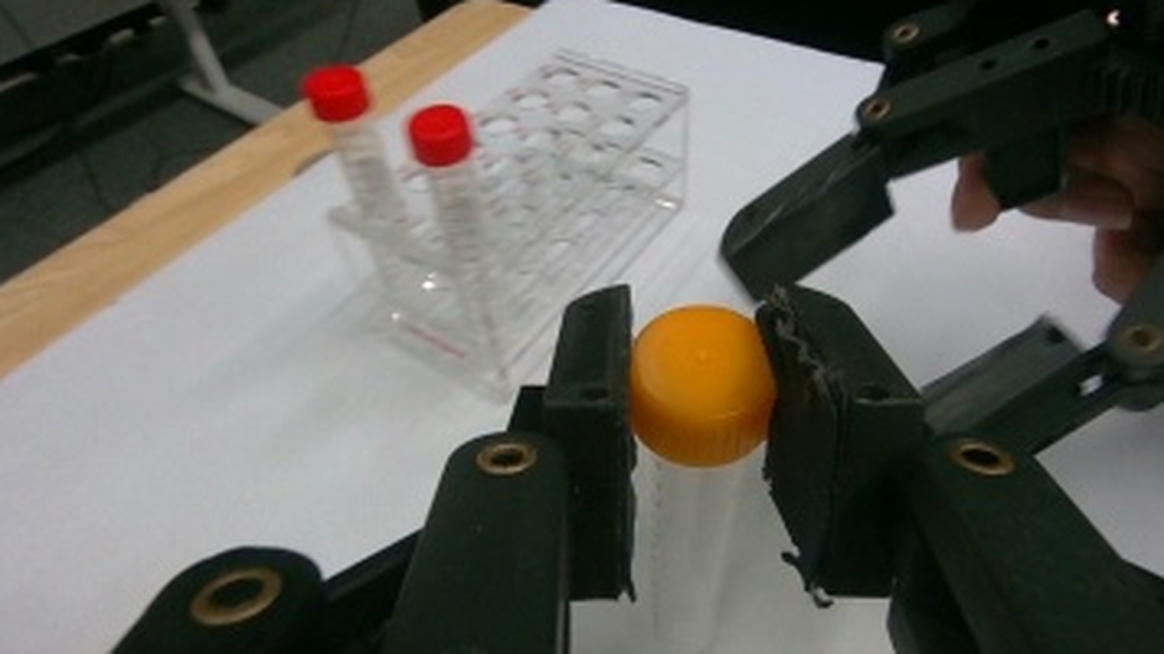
Operator: What's the minimum gripper opening that fits around the red cap located at 439,125?
A. 3 centimetres
B. 2 centimetres
Robot: B. 2 centimetres
Operator: Tell me how far into the scene the red cap located at 439,125 sits, measured from the camera.
A. 22 centimetres
B. 11 centimetres
C. 47 centimetres
D. 5 centimetres
Robot: A. 22 centimetres
Operator: From where this photo was taken, how far away is the orange-capped tube located at 698,364?
A. 8 centimetres
B. 18 centimetres
C. 6 centimetres
D. 12 centimetres
Robot: A. 8 centimetres
